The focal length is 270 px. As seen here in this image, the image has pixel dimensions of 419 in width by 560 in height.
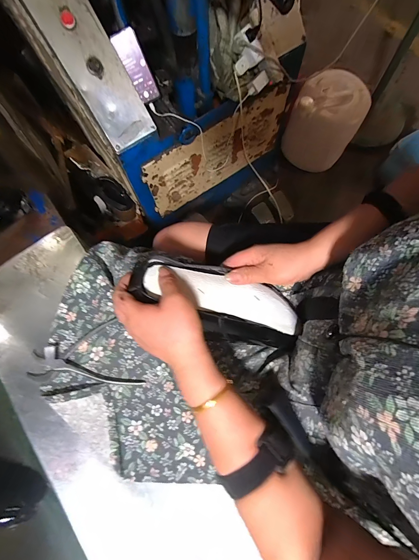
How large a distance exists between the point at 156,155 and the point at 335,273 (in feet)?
2.065

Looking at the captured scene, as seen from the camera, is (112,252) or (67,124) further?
(67,124)

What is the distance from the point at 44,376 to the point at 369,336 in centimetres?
47.8

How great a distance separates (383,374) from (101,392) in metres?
0.398

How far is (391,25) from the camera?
5.556 feet

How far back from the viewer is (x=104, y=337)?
45.9cm

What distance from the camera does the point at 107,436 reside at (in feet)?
1.354

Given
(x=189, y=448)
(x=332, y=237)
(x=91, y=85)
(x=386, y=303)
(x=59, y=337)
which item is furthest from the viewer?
(x=91, y=85)

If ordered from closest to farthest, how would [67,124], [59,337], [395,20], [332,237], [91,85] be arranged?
[332,237]
[59,337]
[91,85]
[67,124]
[395,20]

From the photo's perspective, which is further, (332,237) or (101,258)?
(101,258)

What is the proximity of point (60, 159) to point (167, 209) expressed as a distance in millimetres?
406

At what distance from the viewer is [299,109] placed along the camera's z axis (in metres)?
1.177

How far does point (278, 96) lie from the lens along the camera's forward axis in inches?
35.49

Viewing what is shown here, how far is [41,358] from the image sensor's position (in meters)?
0.447

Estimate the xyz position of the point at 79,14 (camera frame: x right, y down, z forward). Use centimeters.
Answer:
(-28.5, -58.3, 59.8)

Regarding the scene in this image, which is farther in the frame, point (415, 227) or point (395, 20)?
point (395, 20)

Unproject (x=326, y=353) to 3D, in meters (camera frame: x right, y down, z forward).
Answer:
(0.137, 0.086, 0.320)

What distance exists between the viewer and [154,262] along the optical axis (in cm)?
35.0

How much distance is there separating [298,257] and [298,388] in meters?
0.164

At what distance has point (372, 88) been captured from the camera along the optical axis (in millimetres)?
1575

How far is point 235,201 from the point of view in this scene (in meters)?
1.308

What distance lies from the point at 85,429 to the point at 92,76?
74.8 cm

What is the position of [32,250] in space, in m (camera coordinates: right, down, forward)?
(-0.328, -0.055, 0.503)
